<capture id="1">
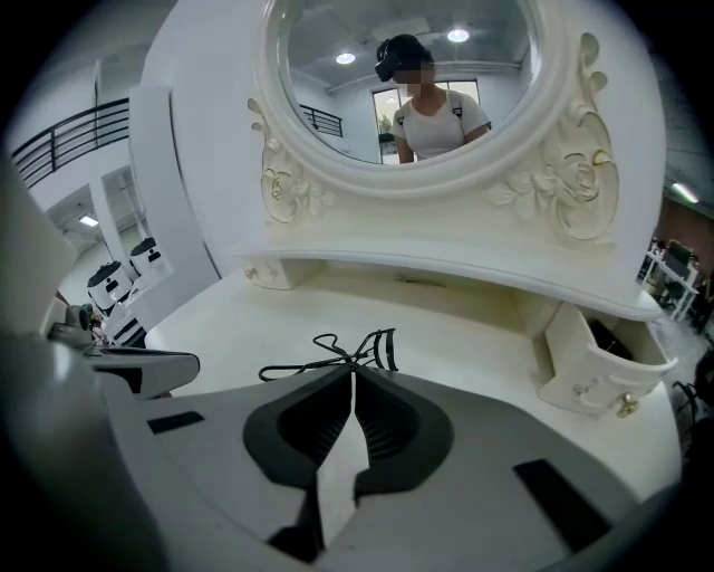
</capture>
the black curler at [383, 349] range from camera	18.2 cm.
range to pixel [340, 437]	11.0 cm.
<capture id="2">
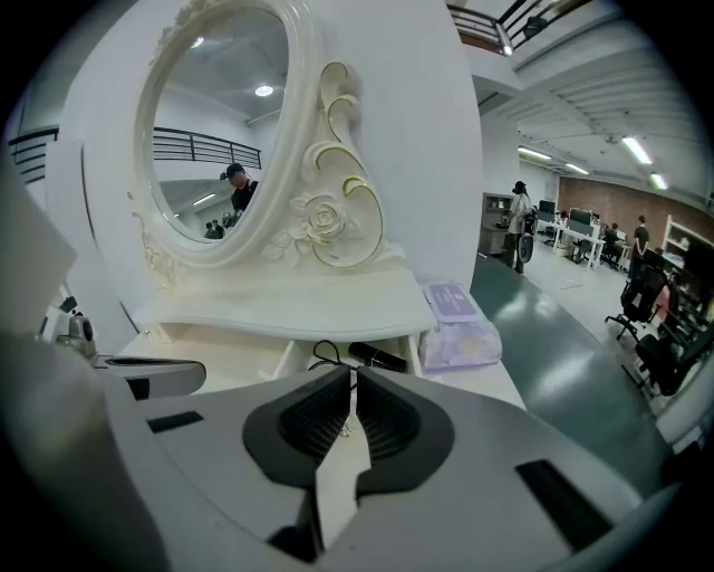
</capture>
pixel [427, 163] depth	21.8 cm.
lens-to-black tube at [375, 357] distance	19.4 cm.
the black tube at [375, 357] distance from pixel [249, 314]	17.8 cm.
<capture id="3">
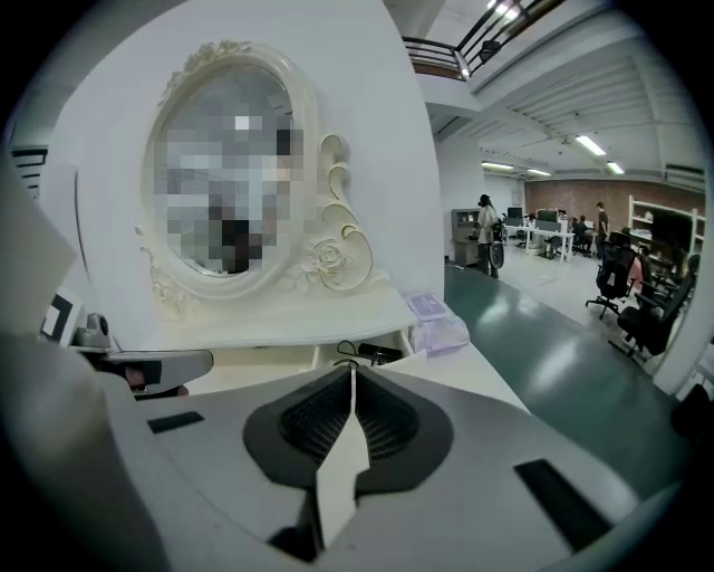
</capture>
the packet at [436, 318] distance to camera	28.0 cm.
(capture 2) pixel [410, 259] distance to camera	28.4 cm.
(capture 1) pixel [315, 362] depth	17.4 cm.
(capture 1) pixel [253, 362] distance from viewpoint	18.2 cm.
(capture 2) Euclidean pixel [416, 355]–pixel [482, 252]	340.1 cm.
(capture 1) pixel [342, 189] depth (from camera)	26.6 cm.
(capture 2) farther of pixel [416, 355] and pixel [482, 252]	Pixel [482, 252].
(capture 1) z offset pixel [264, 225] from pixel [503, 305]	21.4 cm.
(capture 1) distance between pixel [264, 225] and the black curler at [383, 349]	43.4 cm.
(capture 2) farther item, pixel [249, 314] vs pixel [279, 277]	Pixel [279, 277].
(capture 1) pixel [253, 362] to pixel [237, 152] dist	52.6 cm.
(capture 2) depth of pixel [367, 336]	16.3 cm.
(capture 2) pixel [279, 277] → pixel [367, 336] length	21.0 cm.
